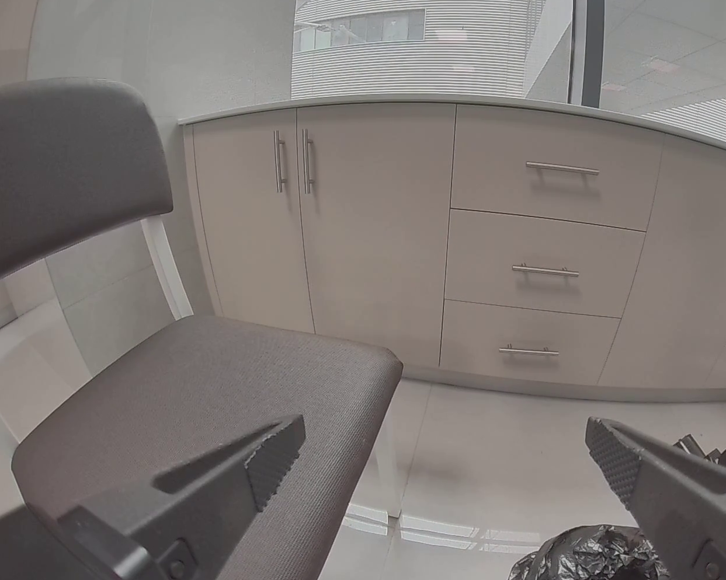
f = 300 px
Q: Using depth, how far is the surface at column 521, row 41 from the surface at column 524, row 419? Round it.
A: About 124 cm.
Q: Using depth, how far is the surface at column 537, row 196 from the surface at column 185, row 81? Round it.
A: About 100 cm.
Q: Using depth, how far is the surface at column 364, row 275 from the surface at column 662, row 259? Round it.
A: About 72 cm.
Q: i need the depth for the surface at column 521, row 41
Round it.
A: The depth is 74 cm.
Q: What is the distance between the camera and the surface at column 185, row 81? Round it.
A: 73 cm, roughly.
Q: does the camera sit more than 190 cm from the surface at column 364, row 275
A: no
